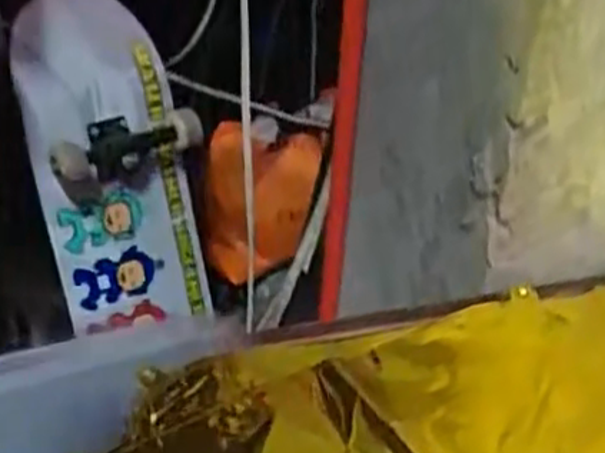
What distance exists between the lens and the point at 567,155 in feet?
2.005

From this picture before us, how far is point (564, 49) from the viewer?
0.564m

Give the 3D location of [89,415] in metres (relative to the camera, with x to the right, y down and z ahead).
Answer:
(-0.121, 0.107, 0.492)

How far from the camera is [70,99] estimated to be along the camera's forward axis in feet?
3.474

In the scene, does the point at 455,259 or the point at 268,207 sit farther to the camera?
the point at 268,207

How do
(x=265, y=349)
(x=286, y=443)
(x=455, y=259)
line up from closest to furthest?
(x=286, y=443) < (x=265, y=349) < (x=455, y=259)

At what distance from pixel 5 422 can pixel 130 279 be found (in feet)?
2.183

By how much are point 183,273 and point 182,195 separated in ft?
0.378

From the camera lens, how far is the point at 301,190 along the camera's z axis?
1.444 metres

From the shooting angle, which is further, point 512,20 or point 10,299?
point 10,299

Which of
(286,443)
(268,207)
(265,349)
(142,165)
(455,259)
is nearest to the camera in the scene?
(286,443)

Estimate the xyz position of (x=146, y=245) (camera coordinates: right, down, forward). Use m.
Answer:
(-0.212, 0.025, 1.187)

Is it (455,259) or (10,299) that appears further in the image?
(10,299)

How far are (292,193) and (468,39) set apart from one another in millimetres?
763

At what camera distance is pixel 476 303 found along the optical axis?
24.20 inches

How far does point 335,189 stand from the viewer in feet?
3.280

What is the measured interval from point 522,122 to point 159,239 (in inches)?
27.03

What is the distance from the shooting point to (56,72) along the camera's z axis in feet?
3.353

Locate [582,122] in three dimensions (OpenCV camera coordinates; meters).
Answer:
(0.191, -0.071, 0.603)

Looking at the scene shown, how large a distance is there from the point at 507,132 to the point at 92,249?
0.654 m

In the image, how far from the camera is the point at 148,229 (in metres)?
1.167

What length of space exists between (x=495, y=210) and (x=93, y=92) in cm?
61.5
